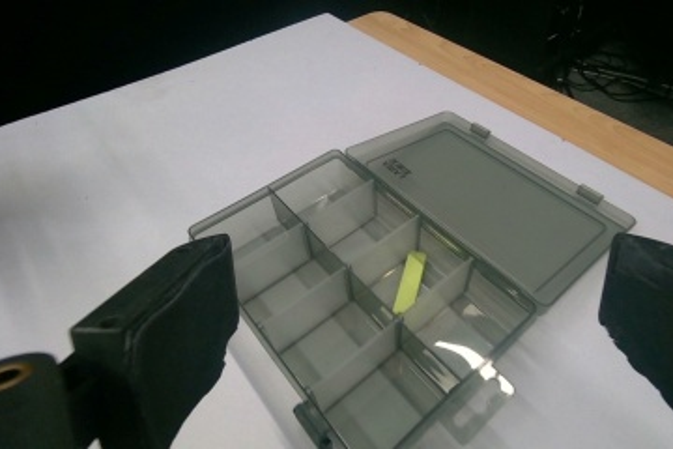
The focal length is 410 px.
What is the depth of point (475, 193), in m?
0.343
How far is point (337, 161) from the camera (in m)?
0.334
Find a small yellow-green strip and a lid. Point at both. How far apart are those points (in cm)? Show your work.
Small yellow-green strip: at (415, 259), depth ≈ 29.3 cm
Lid: at (533, 221), depth ≈ 32.2 cm
Offset in the image plane ≈ 10.0 cm
Depth offset = 32.2 − 29.3 = 2.9 cm
Straight-line distance = √(offset in the image plane² + depth offset²) = √(10.0² + 2.9²) = 10.4 cm
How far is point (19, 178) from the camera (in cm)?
37.9
